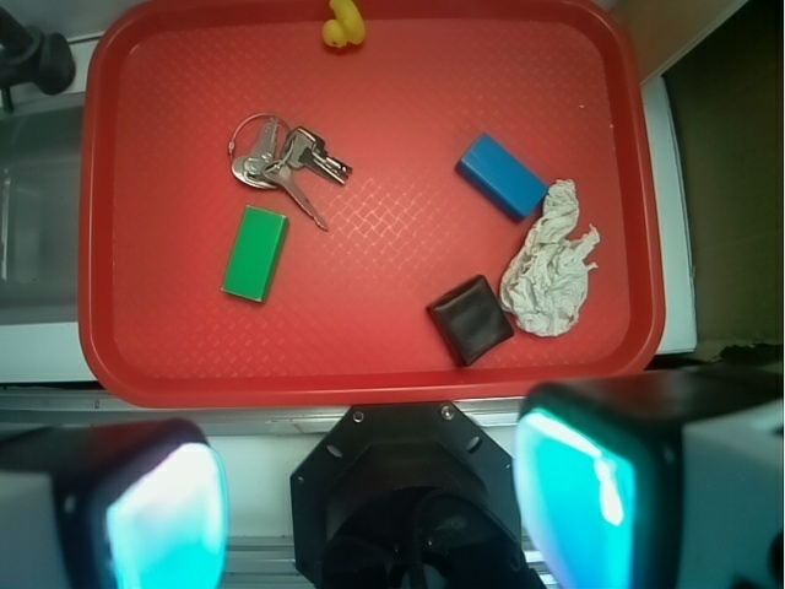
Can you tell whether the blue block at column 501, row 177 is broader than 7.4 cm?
No.
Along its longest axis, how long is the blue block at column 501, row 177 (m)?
0.066 m.
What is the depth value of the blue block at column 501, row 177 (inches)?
11.8 in.
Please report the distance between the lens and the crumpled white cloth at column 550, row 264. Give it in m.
0.301 m.
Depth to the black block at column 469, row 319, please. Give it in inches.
11.4 in.
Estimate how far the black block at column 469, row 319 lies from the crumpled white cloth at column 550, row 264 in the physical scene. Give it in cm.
7.7 cm.
